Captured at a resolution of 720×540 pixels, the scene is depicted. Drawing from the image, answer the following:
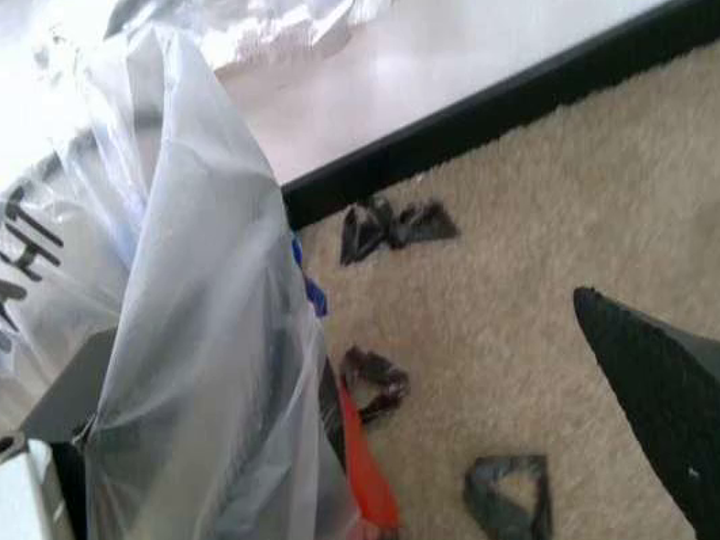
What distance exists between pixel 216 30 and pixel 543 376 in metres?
0.32

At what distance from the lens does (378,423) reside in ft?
1.31

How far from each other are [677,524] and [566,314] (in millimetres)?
134

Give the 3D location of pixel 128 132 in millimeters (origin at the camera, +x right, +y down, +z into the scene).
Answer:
(-93, -41, 173)

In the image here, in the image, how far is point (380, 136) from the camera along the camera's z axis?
471 millimetres

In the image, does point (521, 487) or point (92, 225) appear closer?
point (92, 225)

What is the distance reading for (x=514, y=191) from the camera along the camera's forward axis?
1.447 feet

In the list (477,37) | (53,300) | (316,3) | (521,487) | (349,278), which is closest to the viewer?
(53,300)

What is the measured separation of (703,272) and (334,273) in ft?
1.07

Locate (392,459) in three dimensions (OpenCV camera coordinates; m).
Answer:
(0.027, 0.124, 0.380)

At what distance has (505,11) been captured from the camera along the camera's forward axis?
401mm

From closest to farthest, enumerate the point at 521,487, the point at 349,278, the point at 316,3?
1. the point at 316,3
2. the point at 521,487
3. the point at 349,278

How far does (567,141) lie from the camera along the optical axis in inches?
17.32

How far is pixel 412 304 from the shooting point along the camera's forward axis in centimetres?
43.6

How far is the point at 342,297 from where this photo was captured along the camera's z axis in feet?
1.55

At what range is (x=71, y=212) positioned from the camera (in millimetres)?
186

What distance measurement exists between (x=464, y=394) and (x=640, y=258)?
0.17 meters

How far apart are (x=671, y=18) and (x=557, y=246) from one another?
0.19 metres

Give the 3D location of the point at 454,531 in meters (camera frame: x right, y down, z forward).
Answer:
(0.072, 0.151, 0.336)

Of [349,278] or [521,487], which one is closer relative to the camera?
[521,487]

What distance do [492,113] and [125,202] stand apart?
1.220 feet

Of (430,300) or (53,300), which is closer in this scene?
(53,300)

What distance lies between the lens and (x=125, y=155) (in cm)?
17.6
